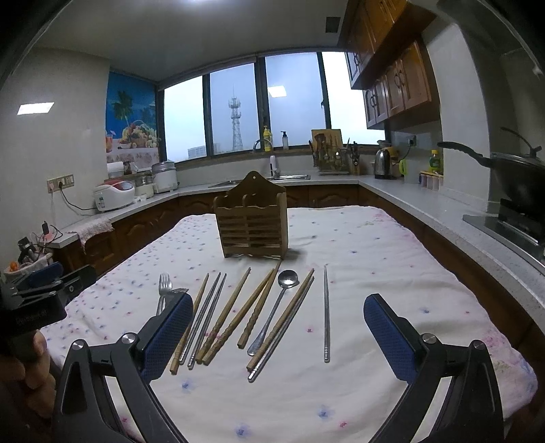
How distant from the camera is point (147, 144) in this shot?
1.952 m

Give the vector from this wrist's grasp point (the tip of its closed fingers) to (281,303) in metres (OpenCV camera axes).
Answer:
(0.006, 0.069, 0.175)

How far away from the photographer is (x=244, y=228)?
443mm

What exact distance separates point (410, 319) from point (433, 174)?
1018mm

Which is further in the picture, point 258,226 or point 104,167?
point 104,167

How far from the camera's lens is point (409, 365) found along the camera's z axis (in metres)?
0.054

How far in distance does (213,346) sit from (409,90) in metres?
1.385

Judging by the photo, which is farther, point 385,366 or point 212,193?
point 212,193

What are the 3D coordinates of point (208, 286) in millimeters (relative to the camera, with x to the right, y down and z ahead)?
(-123, 97, 360)

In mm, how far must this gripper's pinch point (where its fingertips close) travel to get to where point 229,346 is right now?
153

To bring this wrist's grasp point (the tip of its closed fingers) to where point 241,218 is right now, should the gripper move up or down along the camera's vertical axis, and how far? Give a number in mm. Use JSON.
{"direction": "up", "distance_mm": 68}

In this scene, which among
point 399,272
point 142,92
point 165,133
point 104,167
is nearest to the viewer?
point 399,272

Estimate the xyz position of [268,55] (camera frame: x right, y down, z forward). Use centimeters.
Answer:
(-8.9, -195.7, 168.9)

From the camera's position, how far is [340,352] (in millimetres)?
202

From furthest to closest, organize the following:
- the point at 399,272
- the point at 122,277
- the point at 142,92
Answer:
the point at 142,92 > the point at 122,277 > the point at 399,272

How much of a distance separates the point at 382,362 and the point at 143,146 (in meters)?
2.620

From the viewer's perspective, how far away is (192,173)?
2.139 m

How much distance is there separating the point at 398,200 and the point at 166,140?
2.600 meters

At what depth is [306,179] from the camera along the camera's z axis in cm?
154.5

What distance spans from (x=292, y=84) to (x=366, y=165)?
1.178 metres

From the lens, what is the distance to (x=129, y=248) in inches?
42.58

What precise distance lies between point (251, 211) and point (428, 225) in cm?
47.7

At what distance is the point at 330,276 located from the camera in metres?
0.361

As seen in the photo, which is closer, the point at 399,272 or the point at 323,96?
the point at 399,272

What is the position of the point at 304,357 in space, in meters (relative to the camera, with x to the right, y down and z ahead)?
(0.030, 0.139, 0.203)

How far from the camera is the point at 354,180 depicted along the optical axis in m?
1.393

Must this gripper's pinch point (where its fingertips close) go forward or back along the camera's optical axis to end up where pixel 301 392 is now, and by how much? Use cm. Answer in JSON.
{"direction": "forward", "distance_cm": 3.1}
